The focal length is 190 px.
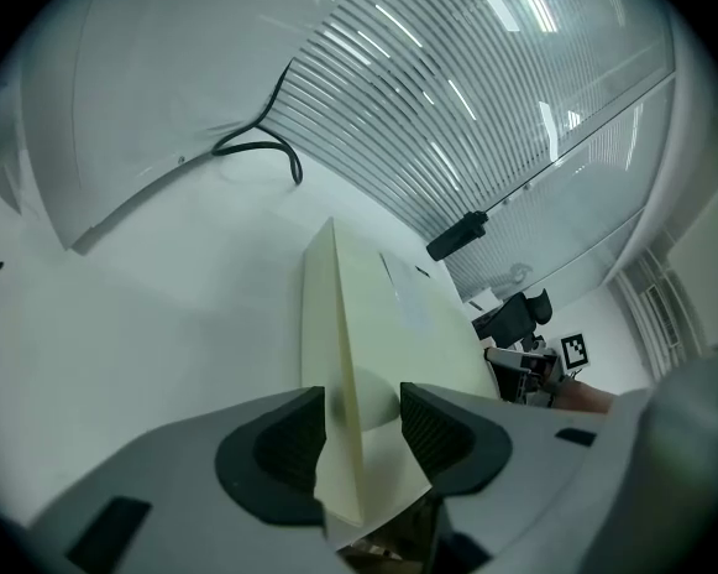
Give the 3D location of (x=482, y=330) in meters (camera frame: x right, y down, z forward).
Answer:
(0.920, 0.324, 1.224)

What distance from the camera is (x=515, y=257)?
33.32 inches

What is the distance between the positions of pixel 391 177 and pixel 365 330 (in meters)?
0.492

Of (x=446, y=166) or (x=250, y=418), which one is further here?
(x=446, y=166)

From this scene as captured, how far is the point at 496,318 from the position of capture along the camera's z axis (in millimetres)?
1175

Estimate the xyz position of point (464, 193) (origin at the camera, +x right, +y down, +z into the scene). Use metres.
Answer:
(0.347, -0.311, 0.536)

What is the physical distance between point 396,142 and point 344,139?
0.422 feet

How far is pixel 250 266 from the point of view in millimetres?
163

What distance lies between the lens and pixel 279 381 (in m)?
0.132

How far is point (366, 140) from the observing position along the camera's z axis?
1.252 feet

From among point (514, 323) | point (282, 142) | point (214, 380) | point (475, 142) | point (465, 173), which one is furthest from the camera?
point (514, 323)

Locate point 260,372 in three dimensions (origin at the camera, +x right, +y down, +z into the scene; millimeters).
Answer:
(-76, 66, 126)

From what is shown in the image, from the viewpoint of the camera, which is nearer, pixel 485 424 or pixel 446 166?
pixel 485 424

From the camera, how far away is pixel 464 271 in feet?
2.929

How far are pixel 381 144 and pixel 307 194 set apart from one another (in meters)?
0.262

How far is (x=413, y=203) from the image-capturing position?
1.797 ft

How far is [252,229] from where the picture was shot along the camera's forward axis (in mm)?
184

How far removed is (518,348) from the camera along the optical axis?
136.2 centimetres

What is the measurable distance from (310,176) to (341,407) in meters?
0.384

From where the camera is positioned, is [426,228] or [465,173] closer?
[465,173]

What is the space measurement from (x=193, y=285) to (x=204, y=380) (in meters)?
0.073

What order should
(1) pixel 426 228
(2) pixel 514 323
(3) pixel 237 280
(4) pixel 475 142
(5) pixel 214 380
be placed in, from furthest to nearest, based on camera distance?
1. (2) pixel 514 323
2. (1) pixel 426 228
3. (4) pixel 475 142
4. (3) pixel 237 280
5. (5) pixel 214 380

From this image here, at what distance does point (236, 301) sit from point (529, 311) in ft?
5.644
